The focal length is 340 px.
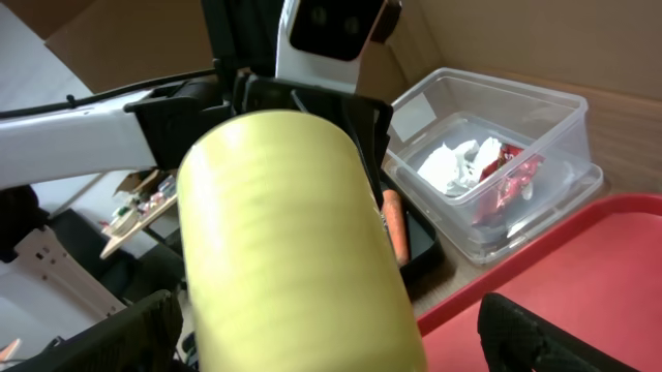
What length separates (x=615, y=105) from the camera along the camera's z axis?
1.500ft

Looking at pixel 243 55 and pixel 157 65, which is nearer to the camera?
pixel 243 55

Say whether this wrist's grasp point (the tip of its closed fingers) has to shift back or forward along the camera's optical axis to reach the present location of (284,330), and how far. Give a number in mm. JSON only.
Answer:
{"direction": "back", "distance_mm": 21}

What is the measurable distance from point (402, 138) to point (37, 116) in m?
0.54

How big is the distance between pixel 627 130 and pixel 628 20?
0.13m

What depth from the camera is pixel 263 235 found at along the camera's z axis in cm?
8.5

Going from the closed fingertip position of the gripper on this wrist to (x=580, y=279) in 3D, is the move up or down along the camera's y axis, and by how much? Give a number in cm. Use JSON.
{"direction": "down", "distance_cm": 5.9}

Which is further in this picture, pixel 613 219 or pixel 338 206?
pixel 613 219

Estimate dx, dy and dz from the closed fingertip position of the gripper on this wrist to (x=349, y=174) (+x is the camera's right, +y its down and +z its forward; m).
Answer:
(0.007, -0.038, 0.011)

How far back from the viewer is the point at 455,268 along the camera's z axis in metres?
0.43

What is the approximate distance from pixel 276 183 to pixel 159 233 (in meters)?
2.92

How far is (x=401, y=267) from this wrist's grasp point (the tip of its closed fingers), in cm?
35.4

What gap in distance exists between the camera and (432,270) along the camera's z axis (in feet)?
1.46

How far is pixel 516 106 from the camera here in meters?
0.46

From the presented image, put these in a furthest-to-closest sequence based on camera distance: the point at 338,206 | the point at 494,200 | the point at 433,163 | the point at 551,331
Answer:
the point at 433,163 → the point at 494,200 → the point at 338,206 → the point at 551,331

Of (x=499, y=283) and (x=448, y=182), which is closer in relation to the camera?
(x=499, y=283)

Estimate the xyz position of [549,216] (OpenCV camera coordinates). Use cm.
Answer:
(26.3, 3.7, 39.3)

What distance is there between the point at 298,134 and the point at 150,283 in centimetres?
290.3

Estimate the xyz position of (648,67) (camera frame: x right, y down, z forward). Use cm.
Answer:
(39.2, -14.4, 40.7)

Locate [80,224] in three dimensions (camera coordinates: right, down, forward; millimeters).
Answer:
(-1742, 279, 2340)

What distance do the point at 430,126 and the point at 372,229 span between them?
0.60 metres

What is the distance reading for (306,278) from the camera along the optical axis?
8.0 centimetres

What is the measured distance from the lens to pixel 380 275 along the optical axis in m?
0.09

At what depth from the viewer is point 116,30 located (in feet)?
2.41

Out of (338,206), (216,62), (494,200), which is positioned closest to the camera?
(338,206)

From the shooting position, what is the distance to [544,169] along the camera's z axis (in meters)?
0.41

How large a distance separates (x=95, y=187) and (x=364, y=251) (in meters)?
2.80
